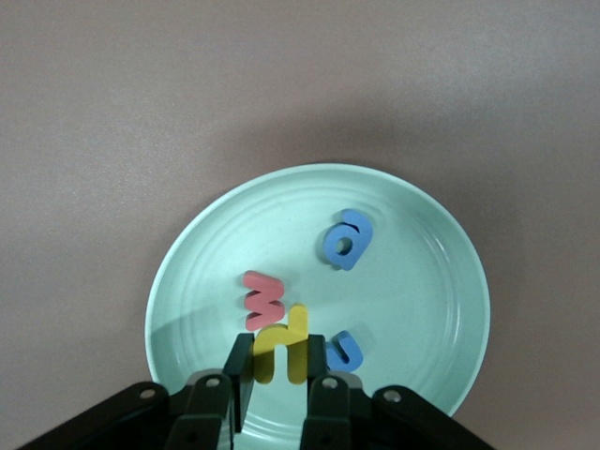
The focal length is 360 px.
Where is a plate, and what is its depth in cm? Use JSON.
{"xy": [411, 302], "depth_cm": 23.4}
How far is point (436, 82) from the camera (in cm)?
21.2
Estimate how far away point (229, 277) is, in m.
0.22
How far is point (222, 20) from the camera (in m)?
0.20
